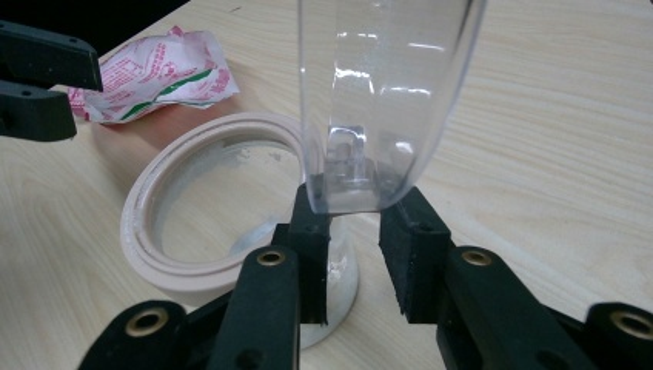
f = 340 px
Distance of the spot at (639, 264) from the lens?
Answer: 6.4 inches from the camera.
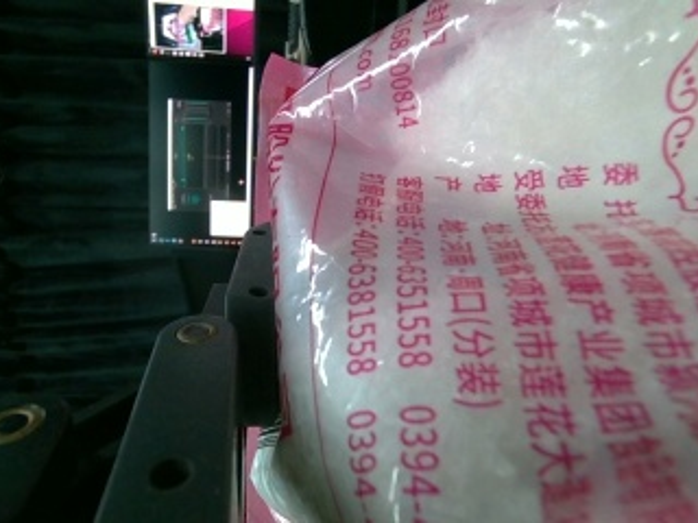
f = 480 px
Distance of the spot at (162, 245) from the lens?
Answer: 69.0 inches from the camera.
